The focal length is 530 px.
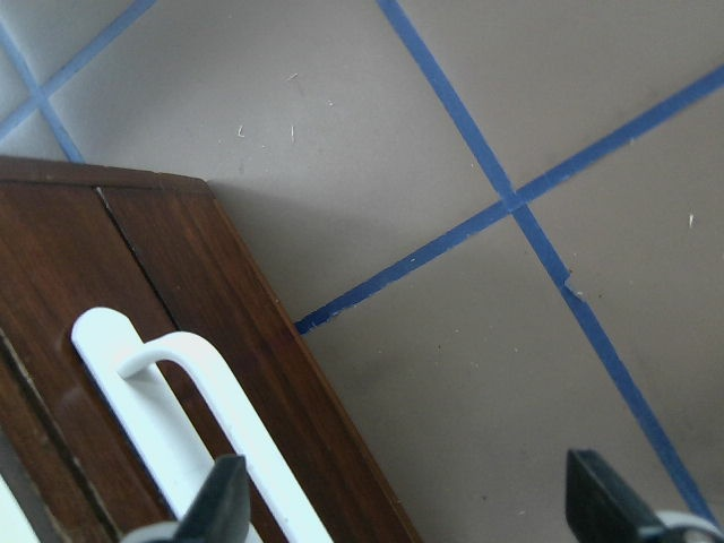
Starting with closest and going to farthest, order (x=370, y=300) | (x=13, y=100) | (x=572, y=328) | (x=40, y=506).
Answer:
(x=40, y=506) < (x=572, y=328) < (x=370, y=300) < (x=13, y=100)

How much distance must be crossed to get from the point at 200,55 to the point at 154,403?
0.803 feet

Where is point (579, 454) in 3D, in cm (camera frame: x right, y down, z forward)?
(5.7, 4.8, 14.0)

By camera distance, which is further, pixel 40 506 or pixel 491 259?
pixel 491 259

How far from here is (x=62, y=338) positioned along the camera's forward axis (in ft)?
0.580

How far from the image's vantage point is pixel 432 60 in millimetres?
308

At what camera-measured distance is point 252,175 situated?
1.126 ft

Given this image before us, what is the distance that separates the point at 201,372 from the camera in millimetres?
178

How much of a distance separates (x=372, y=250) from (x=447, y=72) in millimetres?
114

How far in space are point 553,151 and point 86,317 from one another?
249 mm

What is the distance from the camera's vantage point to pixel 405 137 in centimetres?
31.7

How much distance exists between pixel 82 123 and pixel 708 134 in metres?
0.394

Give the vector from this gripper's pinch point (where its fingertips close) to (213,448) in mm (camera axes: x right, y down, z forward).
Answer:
(-74, 14, 55)

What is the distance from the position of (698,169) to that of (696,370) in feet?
0.366

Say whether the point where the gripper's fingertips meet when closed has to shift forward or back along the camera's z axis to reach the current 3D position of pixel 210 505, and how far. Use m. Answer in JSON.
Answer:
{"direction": "back", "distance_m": 0.043}

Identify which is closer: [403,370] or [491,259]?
[491,259]

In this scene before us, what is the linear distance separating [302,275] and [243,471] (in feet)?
0.687

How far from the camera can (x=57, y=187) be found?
8.49 inches

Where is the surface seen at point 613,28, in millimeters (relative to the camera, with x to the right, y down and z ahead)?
(135, -133, 283)

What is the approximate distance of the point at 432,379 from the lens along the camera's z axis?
0.331m

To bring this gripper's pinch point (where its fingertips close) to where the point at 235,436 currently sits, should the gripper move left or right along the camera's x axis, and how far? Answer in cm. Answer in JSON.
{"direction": "left", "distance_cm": 5.5}

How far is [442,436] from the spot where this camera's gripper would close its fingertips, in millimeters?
183

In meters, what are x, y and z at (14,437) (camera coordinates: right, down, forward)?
(-0.097, 0.045, 0.145)

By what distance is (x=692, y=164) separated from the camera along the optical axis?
0.282 metres

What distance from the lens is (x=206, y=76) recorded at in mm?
343

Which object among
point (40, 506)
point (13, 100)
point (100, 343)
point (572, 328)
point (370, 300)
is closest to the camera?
point (40, 506)

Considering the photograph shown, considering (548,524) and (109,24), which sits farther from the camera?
(109,24)
